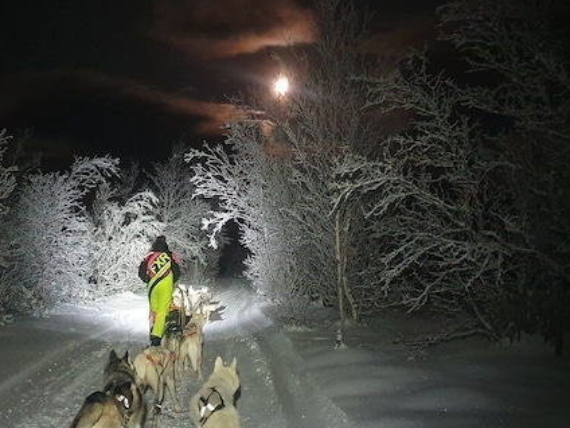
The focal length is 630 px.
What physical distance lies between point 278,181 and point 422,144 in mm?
6358

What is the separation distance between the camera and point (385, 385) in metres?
8.37

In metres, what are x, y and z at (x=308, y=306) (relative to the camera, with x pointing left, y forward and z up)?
(-0.60, 16.24, -2.41)

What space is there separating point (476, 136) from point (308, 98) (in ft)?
15.7

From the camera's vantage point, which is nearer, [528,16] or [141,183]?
[528,16]

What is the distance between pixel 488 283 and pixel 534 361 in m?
1.48

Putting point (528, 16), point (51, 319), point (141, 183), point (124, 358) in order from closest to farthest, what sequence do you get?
1. point (124, 358)
2. point (528, 16)
3. point (51, 319)
4. point (141, 183)

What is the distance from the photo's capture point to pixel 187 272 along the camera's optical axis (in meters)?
30.2

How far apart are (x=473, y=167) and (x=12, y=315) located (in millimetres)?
11653

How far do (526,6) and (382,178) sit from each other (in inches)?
115

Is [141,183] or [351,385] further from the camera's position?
[141,183]

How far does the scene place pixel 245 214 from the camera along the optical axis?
17.8 m

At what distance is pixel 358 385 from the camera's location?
27.6 feet

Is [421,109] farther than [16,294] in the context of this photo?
No

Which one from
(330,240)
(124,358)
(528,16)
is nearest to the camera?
(124,358)

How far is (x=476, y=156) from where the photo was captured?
962cm

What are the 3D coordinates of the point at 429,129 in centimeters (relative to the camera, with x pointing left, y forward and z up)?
(-219, 995, 126)

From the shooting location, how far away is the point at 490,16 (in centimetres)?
920

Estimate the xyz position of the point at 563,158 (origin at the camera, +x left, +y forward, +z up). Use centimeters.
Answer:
(-361, 857, 70)

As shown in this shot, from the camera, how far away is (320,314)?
16448 mm

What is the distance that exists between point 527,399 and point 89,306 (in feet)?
54.1

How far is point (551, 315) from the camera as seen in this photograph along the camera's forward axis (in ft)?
32.1

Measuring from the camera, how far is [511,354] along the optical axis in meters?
9.99
